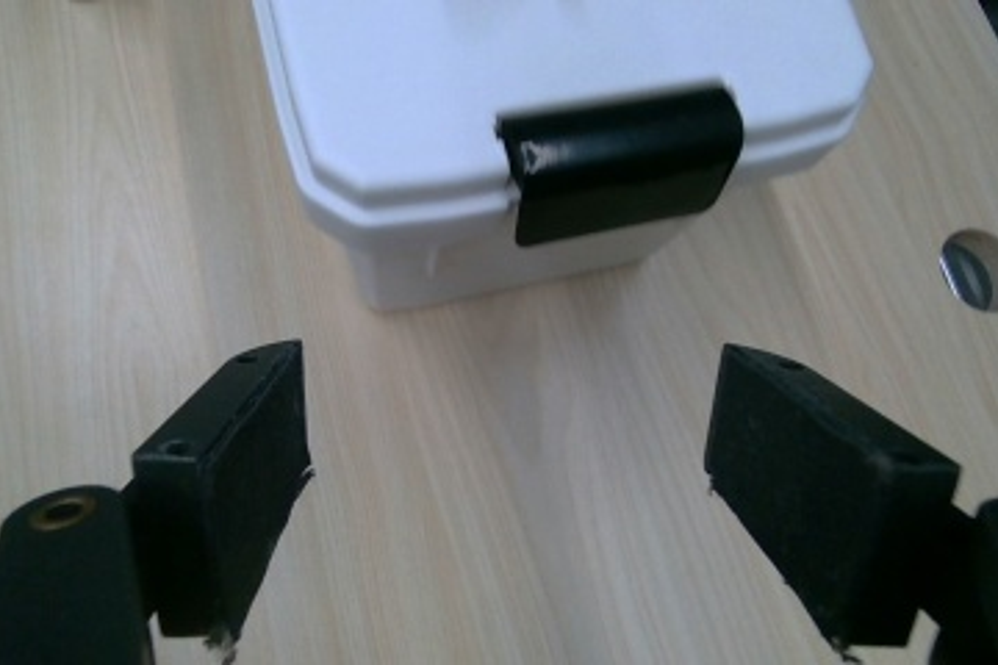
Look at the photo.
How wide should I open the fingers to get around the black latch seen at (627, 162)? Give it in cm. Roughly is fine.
4 centimetres
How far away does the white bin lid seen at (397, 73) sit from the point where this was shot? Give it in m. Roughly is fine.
0.16 metres
